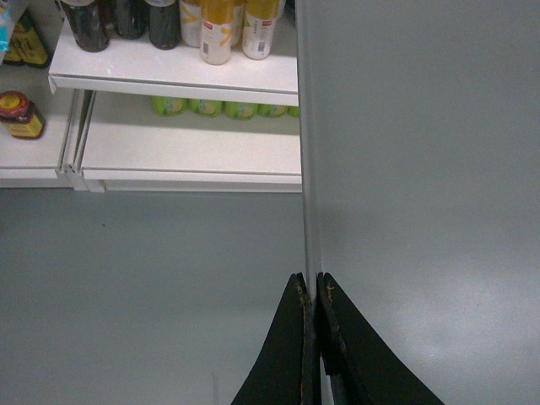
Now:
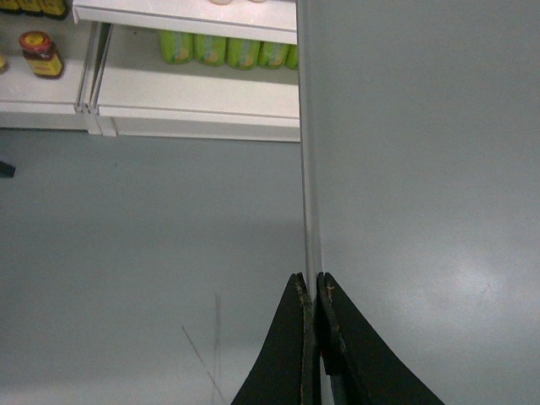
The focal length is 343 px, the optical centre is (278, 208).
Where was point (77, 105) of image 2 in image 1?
[59, 168]
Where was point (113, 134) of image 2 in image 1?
[101, 190]
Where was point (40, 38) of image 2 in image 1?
[16, 100]
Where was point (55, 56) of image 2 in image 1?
[34, 117]
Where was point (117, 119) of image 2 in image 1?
[104, 180]
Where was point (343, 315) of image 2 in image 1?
on the gripper
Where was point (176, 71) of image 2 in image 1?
[168, 124]
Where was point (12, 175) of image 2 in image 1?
out of view
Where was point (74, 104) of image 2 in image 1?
[56, 167]
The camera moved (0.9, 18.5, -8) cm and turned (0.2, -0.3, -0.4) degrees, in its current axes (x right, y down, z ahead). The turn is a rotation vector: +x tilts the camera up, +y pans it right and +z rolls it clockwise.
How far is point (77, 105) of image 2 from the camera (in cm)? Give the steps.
Same point in image 1: (59, 168)
Lens distortion: small
With the camera's turn undone = (59, 168) rotated by (-0.2, 0.3, 0.4) degrees = (62, 168)
Shift in y = 168 − 105 = 63 px
Pixels from centre = 168 − 208 = -40 px
Depth = (focal length × move down − pixels from centre × move ahead) / shift = (343 × 18.5 − (-40) × (-8)) / 63 = (6345.5 − 320) / 63 = 6025.5 / 63 = 95.6 cm
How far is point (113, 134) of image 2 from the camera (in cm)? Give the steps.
Same point in image 1: (101, 190)
Lens distortion: small
With the camera's turn undone = (101, 190) rotated by (-0.2, 0.3, 0.4) degrees = (103, 190)
Shift in y = 190 − 134 = 56 px
Pixels from centre = 190 − 208 = -18 px
Depth = (focal length × move down − pixels from centre × move ahead) / shift = (343 × 18.5 − (-18) × (-8)) / 56 = (6345.5 − 144) / 56 = 6201.5 / 56 = 110.7 cm
